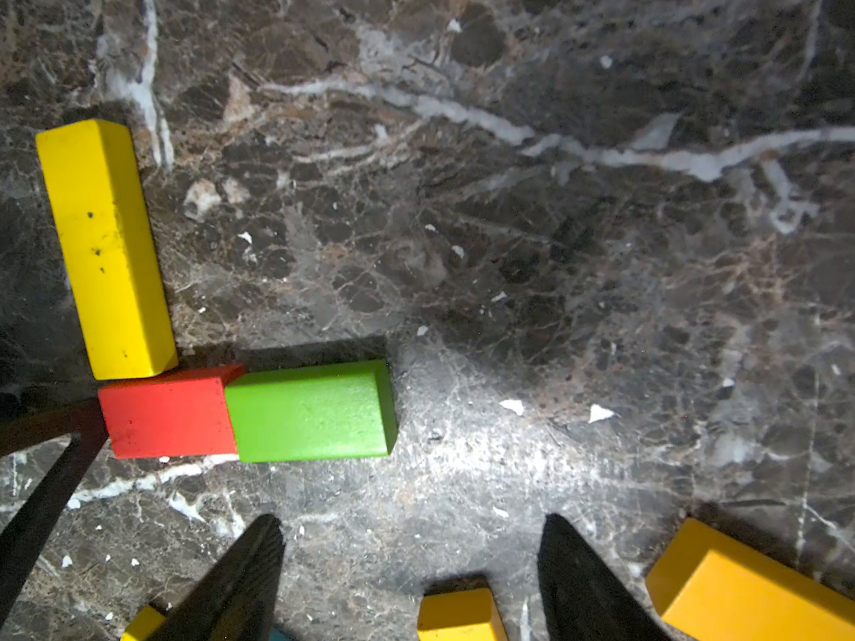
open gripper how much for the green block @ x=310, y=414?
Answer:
0.032 m
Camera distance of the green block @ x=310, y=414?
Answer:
0.139 m
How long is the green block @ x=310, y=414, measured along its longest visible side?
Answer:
0.062 m
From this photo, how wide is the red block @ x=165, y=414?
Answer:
0.032 m
